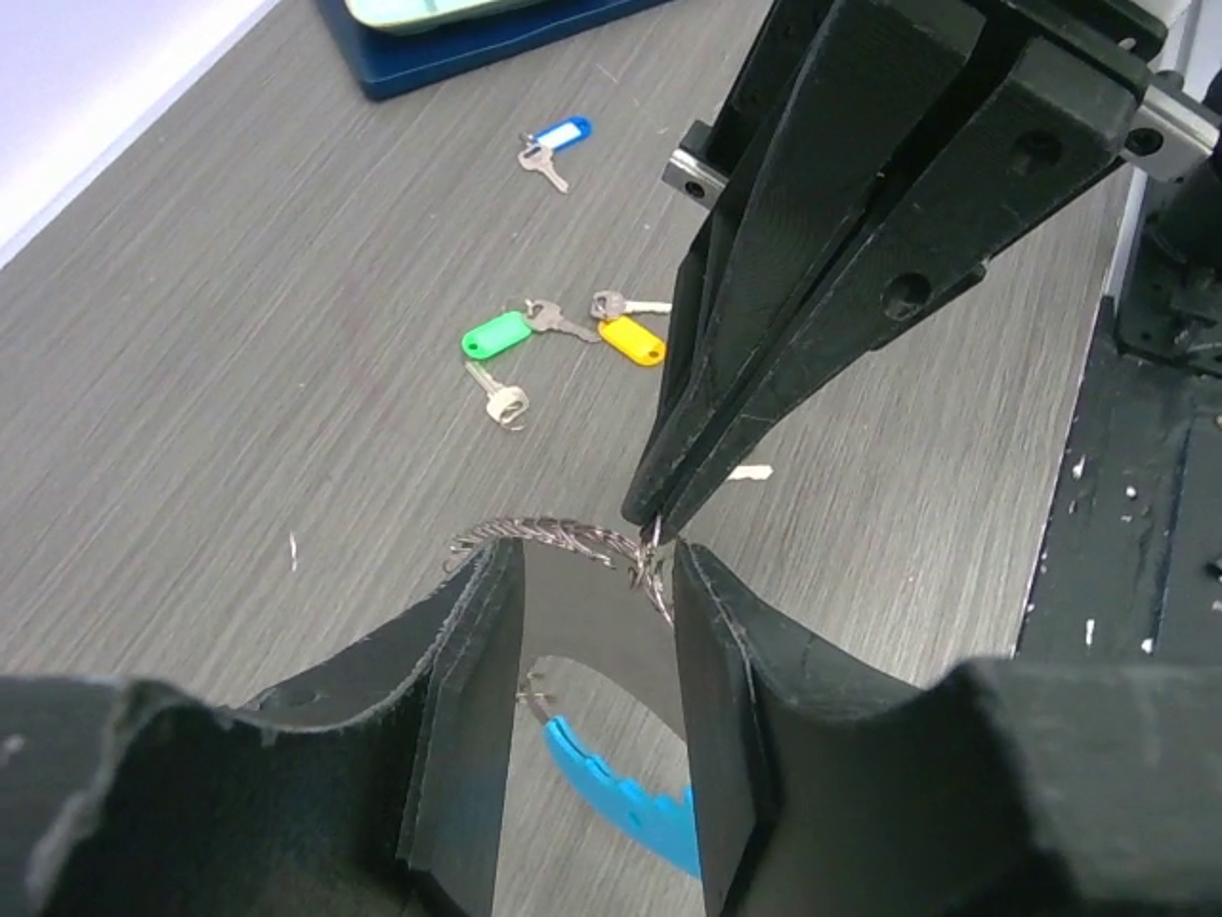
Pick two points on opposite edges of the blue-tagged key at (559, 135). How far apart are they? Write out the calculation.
Physical size ≈ 4.1 cm
Endpoints: (541, 143), (591, 122)
Apparent size = √((591 − 541)² + (143 − 122)²) = 54 px
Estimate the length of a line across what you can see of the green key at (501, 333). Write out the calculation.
Physical size ≈ 4.3 cm
Endpoints: (464, 352), (526, 321)
Apparent size = √((526 − 464)² + (352 − 321)²) = 69 px
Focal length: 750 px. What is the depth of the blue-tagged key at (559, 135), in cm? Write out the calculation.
Distance from the camera = focal length × physical size ÷ apparent size = 750 × 4.1 ÷ 54 = 56.9 cm
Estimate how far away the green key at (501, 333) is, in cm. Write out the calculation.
Distance from the camera = focal length × physical size ÷ apparent size = 750 × 4.3 ÷ 69 = 46.7 cm
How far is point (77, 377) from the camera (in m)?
0.48
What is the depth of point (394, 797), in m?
0.06
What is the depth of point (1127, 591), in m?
0.38
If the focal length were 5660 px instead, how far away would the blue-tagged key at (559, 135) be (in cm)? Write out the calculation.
Distance from the camera = focal length × physical size ÷ apparent size = 5660 × 4.1 ÷ 54 = 429.7 cm
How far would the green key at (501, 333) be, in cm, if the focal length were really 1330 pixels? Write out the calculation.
Distance from the camera = focal length × physical size ÷ apparent size = 1330 × 4.3 ÷ 69 = 82.9 cm
